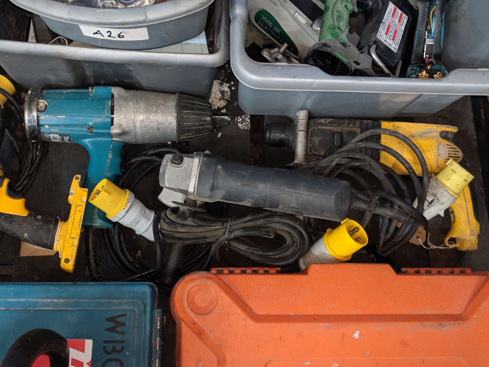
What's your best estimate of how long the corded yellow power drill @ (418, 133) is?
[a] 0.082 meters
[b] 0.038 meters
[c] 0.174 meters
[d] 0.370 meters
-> [d] 0.370 meters
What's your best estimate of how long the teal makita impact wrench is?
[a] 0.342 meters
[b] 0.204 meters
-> [a] 0.342 meters
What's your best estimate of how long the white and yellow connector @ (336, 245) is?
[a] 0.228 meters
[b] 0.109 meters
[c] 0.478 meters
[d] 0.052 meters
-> [b] 0.109 meters
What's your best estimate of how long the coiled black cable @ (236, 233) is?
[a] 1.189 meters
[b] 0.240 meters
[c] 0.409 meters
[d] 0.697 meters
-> [b] 0.240 meters
